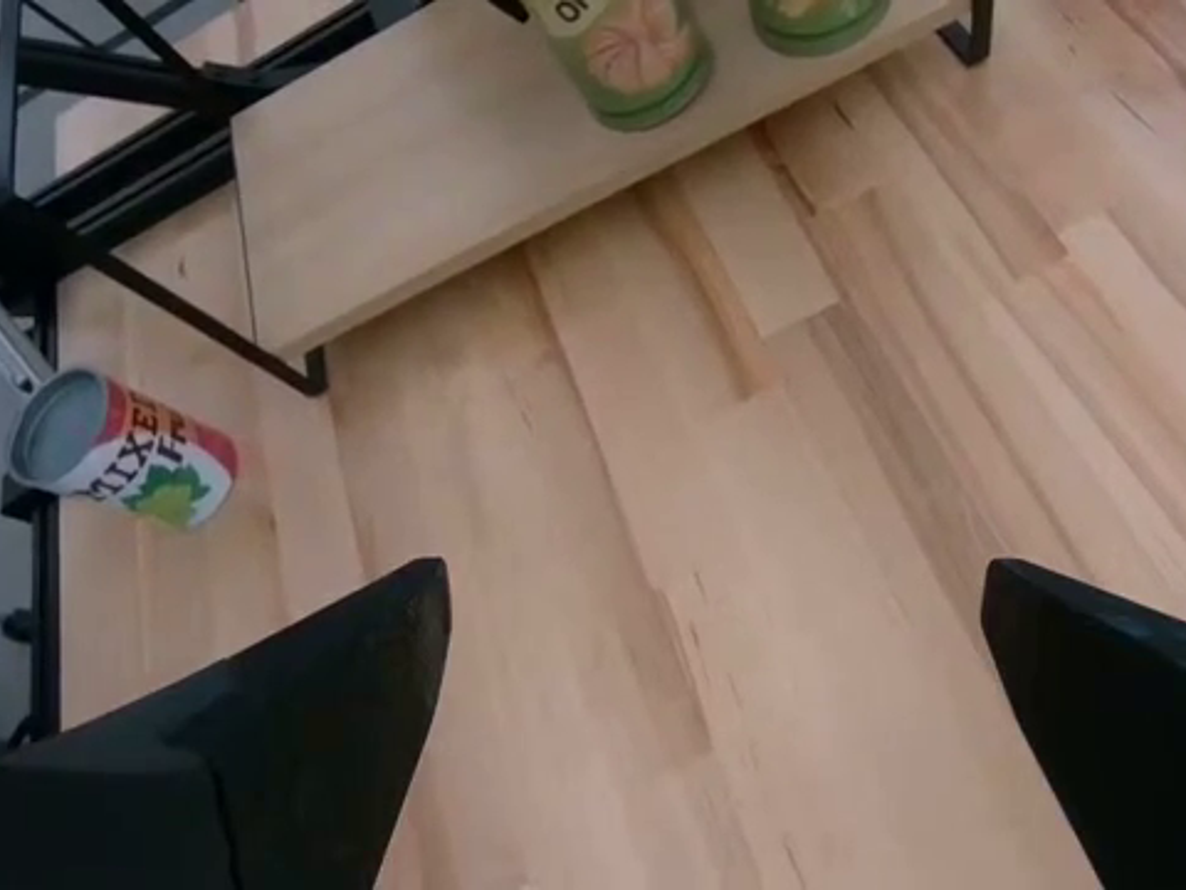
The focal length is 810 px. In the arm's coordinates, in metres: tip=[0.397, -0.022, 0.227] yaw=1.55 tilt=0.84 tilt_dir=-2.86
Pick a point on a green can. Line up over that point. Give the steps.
Green can: pixel (628, 45)
Going straight down, the gripper lands at: (871, 739)
Error right in the image ≈ -0.070 m
Error up in the image ≈ 0.300 m
Image right, in the arm's axes = (cos(yaw), sin(yaw)) = (cos(1.55), sin(1.55)) = (0.021, 1.000)
Image up, in the arm's axes = (-sin(yaw), cos(yaw)) = (-1.000, 0.021)
Move = error right × image right + error up × image up = -0.070 × (0.021, 1.000) + 0.300 × (-1.000, 0.021) = (-0.301, -0.064) m
New position = tip + move = (0.397, -0.022) + (-0.301, -0.064) = (0.096, -0.086) m
Distance to move = √((-0.301)² + (-0.064)²) = 0.308 m
Lined up already (within 0.02 m)? 0.308 ≥ 0.02, so no
